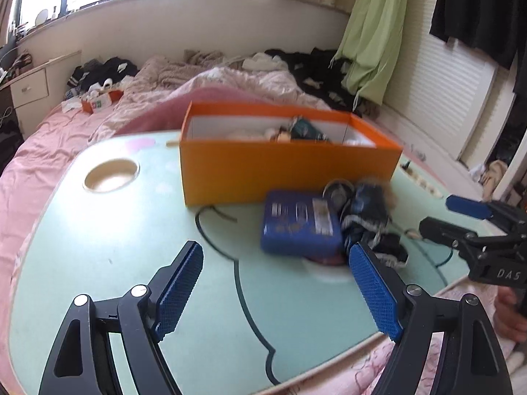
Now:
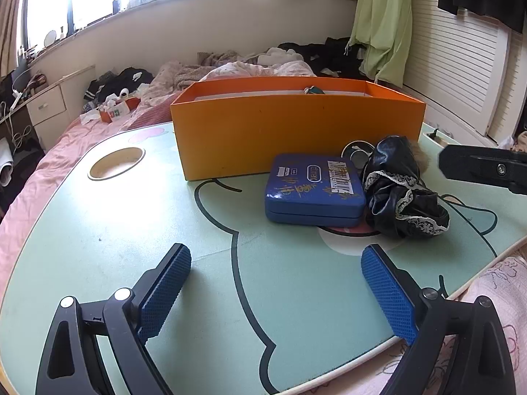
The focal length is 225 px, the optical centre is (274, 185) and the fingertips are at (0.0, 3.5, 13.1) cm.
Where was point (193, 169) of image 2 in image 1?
[193, 196]
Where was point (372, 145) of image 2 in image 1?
[351, 185]
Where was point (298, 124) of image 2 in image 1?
[290, 165]
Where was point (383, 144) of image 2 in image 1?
[361, 193]
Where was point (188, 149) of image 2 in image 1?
[191, 180]
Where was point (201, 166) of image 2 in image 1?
[200, 195]
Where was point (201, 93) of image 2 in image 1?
[197, 113]
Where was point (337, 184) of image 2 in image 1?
[320, 225]
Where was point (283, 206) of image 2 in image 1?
[276, 242]
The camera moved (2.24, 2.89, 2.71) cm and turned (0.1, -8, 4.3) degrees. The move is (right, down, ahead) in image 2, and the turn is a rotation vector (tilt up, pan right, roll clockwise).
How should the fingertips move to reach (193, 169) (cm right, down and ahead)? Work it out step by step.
In image 1: (193, 196)
Lens distortion: small
Without the rotation = (193, 196) rotated by (-0.1, 8, -4.3) degrees = (228, 201)
Disparity in x = 228 - 193 = 35 px
Pixels from centre = 228 - 274 = -46 px
Depth = (focal length × move right - pixels from centre × move ahead) / disparity = (225 × 2.24 - (-46) × 2.71) / 35 = (504 - (-124.66)) / 35 = 628.66 / 35 = 18.0 cm
Right of the camera ≈ -6.8 cm
Down from the camera ≈ -1.4 cm
Offset = (right, down, depth) - fingertips = (-6.8, -1.4, 18.0) - (0.0, 3.5, 13.1) = (-6.8, -4.9, 4.9) cm
If I closed now, would that point be between the fingertips? no
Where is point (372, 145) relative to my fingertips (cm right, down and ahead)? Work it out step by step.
In image 1: (351, 185)
Lens distortion: too large to triangulate
Depth ≈ 19.5 cm
Right of the camera ≈ 9.3 cm
Down from the camera ≈ -3.8 cm
Offset = (right, down, depth) - fingertips = (9.3, -3.8, 19.5) - (0.0, 3.5, 13.1) = (9.3, -7.3, 6.4) cm
If I closed now, would that point be between the fingertips? no
